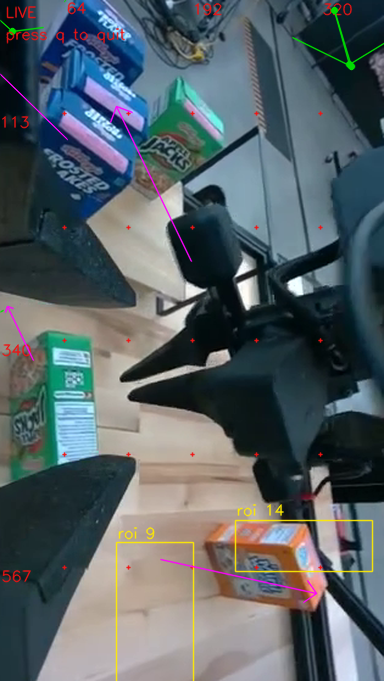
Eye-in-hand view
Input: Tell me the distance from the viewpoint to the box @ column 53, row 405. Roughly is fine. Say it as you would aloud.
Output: Thirty centimetres.
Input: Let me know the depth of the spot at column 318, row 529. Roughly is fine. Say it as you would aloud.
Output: Sixty-six centimetres.
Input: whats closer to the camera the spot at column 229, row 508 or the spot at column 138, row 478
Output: The spot at column 138, row 478.
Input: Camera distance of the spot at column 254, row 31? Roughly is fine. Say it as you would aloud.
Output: Three hundred sixty-seven centimetres.
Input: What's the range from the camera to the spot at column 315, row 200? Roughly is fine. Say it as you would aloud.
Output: Three hundred sixty-eight centimetres.
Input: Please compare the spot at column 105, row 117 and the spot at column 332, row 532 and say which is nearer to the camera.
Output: The spot at column 105, row 117.
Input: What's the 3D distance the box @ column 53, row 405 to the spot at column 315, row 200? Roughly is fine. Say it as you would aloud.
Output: Three hundred eighty-four centimetres.
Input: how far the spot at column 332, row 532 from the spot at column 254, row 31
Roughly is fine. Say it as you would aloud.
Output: Four hundred thirty-nine centimetres.
